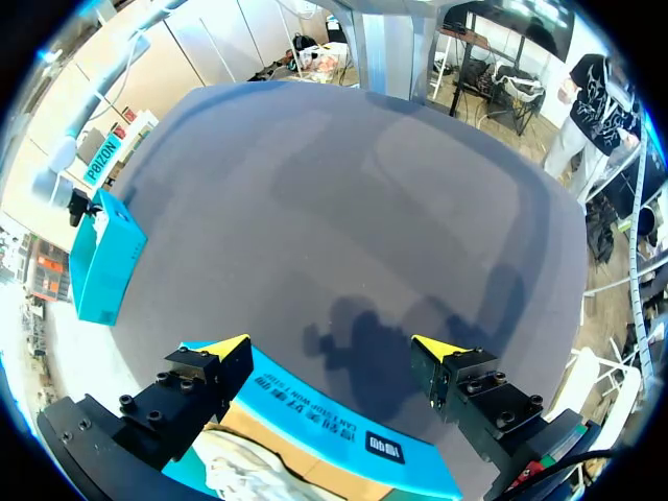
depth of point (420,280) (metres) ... 0.313
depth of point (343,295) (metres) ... 0.323
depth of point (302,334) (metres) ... 0.314
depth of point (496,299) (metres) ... 0.281
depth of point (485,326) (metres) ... 0.272
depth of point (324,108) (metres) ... 0.466
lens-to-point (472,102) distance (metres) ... 1.401
